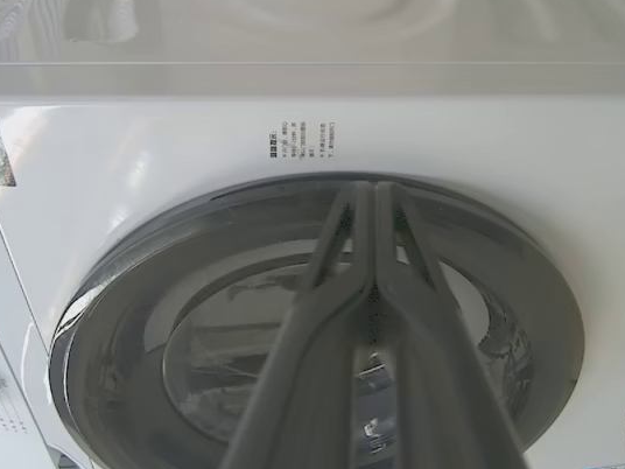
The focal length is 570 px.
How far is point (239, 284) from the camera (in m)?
0.486
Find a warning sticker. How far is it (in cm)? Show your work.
Location: (304, 140)
Opposite edges: (267, 139), (336, 139)
Size in pixels = 336 - 267 = 69 px
Actual size: about 4.9 cm
Depth = focal length * actual size / size in pixels = 570 * 4.9 / 69 = 40.5 cm
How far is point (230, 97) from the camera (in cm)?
40.2
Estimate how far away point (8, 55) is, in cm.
43.9
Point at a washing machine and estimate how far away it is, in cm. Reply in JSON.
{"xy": [92, 132], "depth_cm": 39.6}
